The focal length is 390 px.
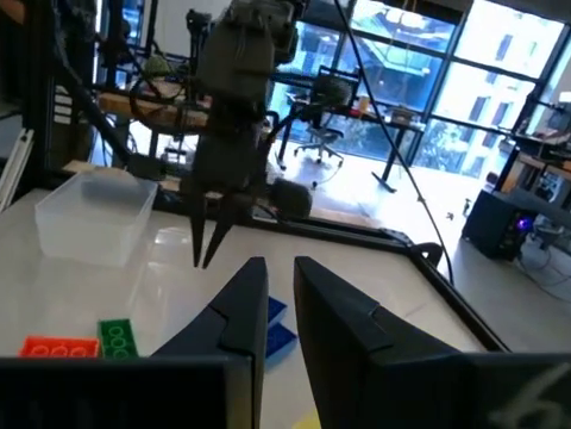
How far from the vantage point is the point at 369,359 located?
0.064m

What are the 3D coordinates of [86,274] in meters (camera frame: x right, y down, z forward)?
(-0.254, 0.077, 0.473)

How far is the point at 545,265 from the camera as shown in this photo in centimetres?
331.7

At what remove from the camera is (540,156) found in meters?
3.669

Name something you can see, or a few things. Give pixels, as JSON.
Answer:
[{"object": "blue block", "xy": [275, 328]}]

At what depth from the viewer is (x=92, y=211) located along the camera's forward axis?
61.4cm

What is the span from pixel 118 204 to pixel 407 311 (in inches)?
19.66

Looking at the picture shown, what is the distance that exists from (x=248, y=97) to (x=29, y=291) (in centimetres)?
33.9

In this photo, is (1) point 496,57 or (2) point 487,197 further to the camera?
(1) point 496,57

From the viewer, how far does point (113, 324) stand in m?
0.378

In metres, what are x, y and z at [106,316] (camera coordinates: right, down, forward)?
(-0.200, 0.114, 0.418)

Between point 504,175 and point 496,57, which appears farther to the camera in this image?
point 496,57

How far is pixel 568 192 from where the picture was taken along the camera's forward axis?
3532 mm

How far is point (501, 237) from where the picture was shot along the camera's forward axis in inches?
127.85

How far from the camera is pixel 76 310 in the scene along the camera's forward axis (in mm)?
412

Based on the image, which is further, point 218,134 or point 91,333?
point 91,333

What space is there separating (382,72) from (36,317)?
181.25 inches

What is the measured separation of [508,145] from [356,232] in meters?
3.952
